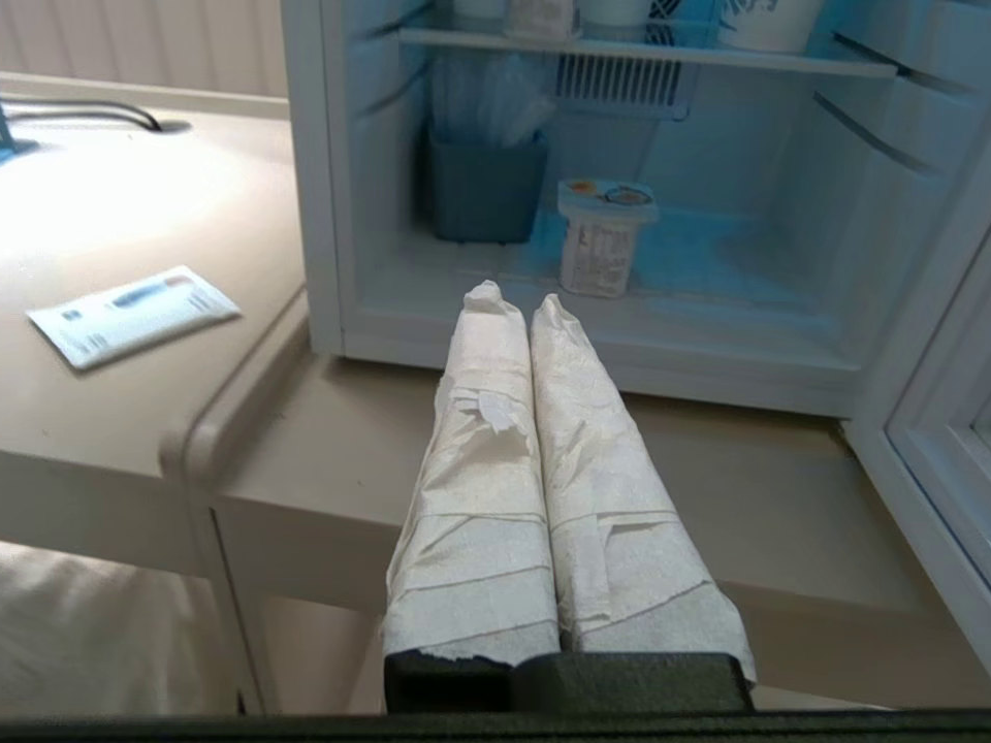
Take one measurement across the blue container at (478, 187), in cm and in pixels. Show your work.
Actual size: about 7.9 cm
Endpoints: (433, 187), (541, 187)
Size in pixels = 541 - 433 = 108 px
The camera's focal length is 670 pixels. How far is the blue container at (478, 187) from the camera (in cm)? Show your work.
Depth = focal length * actual size / size in pixels = 670 * 7.9 / 108 = 49.0 cm
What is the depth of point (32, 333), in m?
0.49
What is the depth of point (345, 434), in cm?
41.7
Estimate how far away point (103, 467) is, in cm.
38.3
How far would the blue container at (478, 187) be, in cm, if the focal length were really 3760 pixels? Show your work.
Depth = focal length * actual size / size in pixels = 3760 * 7.9 / 108 = 275.0 cm
